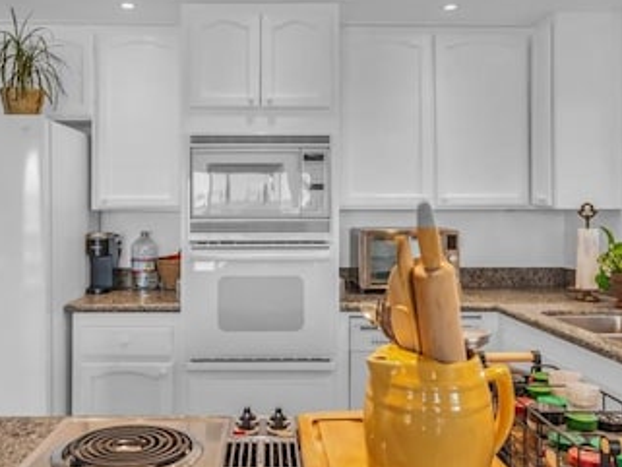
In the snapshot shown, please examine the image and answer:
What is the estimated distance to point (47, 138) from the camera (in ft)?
8.48

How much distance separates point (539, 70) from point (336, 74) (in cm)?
105

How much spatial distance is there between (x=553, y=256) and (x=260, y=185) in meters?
1.74

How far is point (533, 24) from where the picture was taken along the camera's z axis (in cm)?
319

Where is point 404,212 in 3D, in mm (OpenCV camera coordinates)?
(483, -116, 3380)

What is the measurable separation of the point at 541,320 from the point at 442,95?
125cm

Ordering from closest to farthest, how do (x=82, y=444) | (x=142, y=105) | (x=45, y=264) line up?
(x=82, y=444) → (x=45, y=264) → (x=142, y=105)

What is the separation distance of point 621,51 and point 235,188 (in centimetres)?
192

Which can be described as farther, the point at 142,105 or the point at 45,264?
the point at 142,105

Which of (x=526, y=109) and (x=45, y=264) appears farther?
(x=526, y=109)

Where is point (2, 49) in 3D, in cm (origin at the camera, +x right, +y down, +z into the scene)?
(-142, -85, 280)

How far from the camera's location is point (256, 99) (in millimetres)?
2801

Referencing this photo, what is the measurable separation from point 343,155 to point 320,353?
1000 millimetres

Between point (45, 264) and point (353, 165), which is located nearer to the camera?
point (45, 264)

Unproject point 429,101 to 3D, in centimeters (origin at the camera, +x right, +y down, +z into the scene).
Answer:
(59, -66, 320)

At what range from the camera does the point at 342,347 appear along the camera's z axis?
2.87 m

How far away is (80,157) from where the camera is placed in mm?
2990

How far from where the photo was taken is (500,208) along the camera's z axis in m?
3.32

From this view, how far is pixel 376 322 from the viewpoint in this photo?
0.79 meters

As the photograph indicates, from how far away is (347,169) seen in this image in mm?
3181

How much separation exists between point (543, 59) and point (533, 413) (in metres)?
2.66

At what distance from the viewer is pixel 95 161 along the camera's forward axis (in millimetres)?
3024

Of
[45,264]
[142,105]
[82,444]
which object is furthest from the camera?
[142,105]
